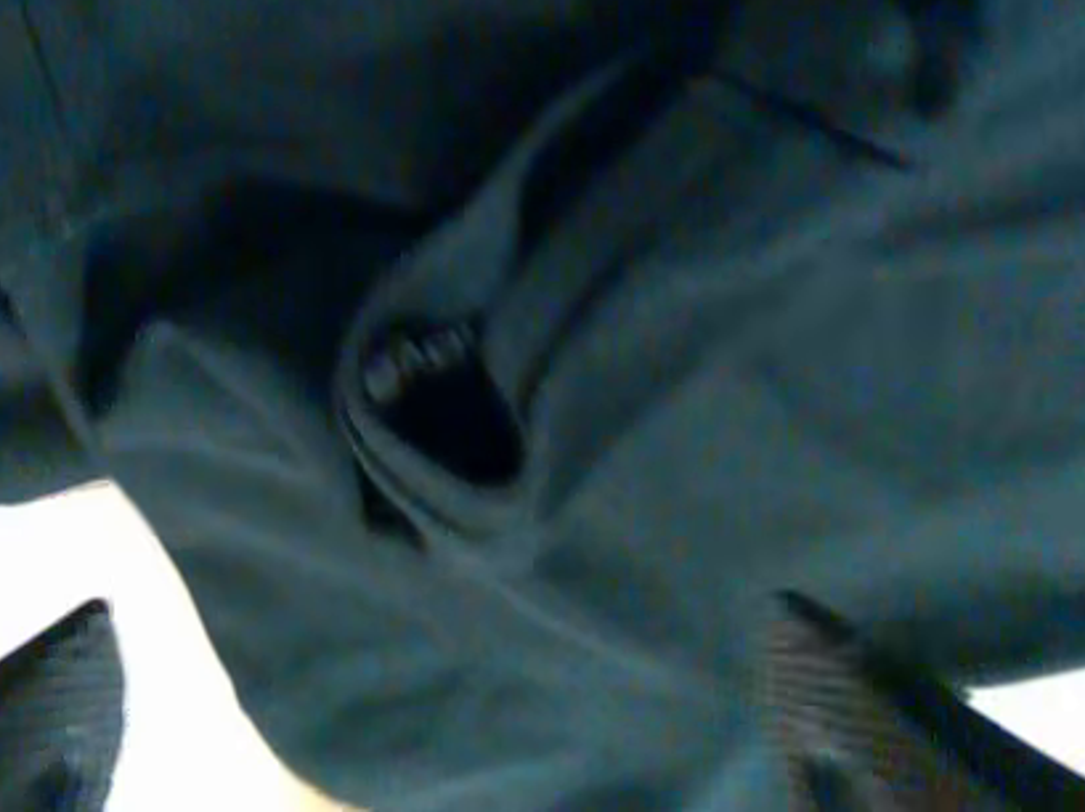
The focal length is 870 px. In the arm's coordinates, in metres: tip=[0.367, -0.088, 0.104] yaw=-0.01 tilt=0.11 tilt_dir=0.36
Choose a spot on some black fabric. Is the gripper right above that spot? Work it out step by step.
Black fabric: at (104, 136)
Going straight down, the gripper lands at: (402, 346)
Gap right in the picture: about -0.052 m
Gap up in the picture: about 0.039 m
Picture right, in the arm's axes = (cos(yaw), sin(yaw)) = (cos(-0.01), sin(-0.01)) = (1.000, -0.010)
Picture up, in the arm's axes = (-sin(yaw), cos(yaw)) = (0.010, 1.000)
Move = gap right * picture right + gap up * picture up = -0.052 * (1.000, -0.010) + 0.039 * (0.010, 1.000) = (-0.052, 0.040) m
Goal = tip + move = (0.367, -0.088) + (-0.052, 0.040) = (0.315, -0.048) m
Distance to move = sqrt((-0.052)^2 + 0.040^2) = 0.066 m
Lined up (within 0.02 m)? 0.066 >= 0.02, so no
